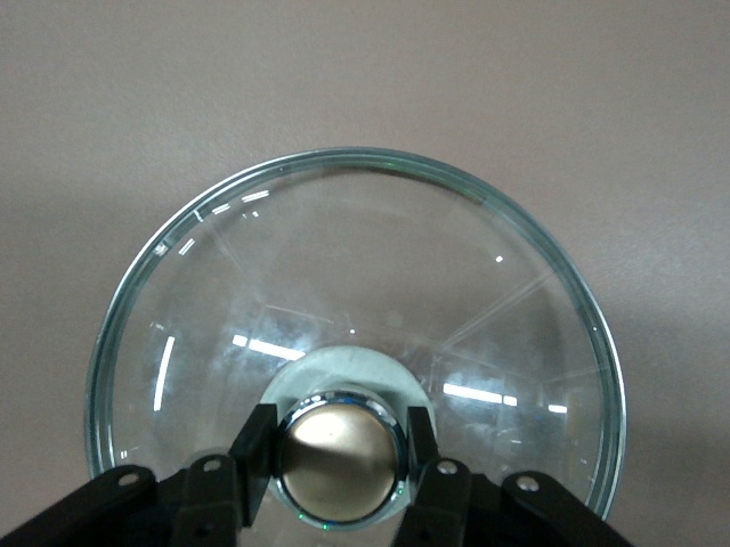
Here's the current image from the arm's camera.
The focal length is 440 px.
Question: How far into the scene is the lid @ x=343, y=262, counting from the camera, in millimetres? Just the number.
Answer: 211

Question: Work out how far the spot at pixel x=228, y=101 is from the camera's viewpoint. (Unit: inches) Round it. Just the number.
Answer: 9

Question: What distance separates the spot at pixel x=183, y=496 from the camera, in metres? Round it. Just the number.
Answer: 0.11

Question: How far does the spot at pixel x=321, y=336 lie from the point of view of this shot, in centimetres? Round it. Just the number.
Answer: 21

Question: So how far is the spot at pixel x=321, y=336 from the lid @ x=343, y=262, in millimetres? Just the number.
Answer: 37

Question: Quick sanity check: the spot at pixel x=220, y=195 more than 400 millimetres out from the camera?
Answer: No.

